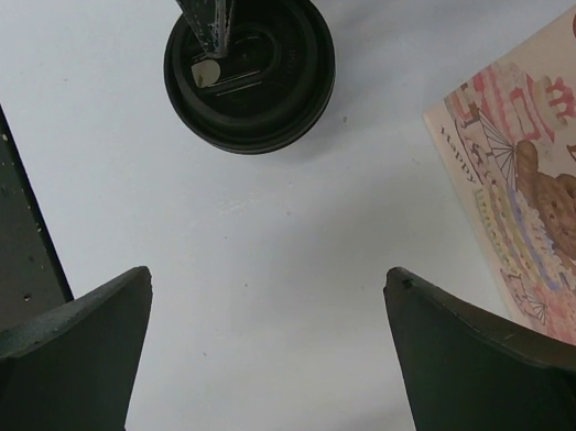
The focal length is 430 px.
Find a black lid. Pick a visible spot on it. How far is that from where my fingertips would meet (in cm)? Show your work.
Where the fingertips would meet: pixel (266, 275), depth ≈ 14.9 cm
Black lid: pixel (251, 100), depth ≈ 21.0 cm
Ahead = object depth - fingertip depth = 21.0 - 14.9 = 6.1 cm
Right of the fingertips ≈ -0.8 cm
Down from the fingertips ≈ -7.9 cm
Distance = √(ahead² + right² + down²) = √(6.1² + (-0.8)² + (-7.9)²) = 10.0 cm
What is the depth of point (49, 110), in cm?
33.4
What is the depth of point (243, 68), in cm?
21.1
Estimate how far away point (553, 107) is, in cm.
16.7
